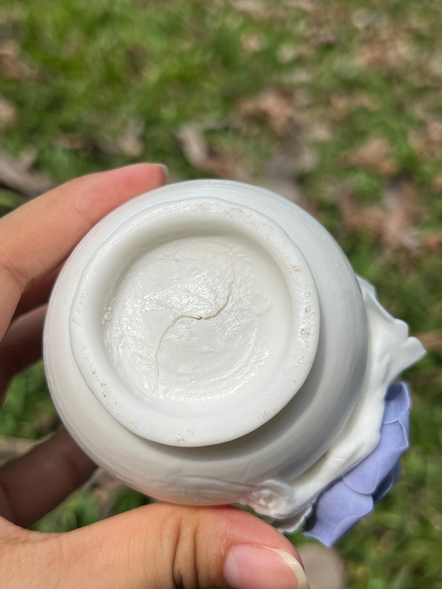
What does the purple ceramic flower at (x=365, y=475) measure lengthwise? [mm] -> 41 mm
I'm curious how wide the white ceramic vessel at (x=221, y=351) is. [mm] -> 78 mm
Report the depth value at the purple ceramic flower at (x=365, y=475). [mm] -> 177 mm
